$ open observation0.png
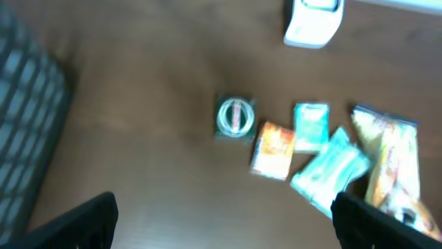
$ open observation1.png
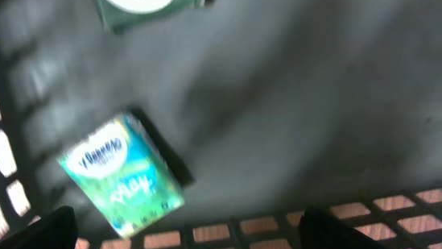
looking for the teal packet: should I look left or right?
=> Left
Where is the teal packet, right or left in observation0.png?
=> Right
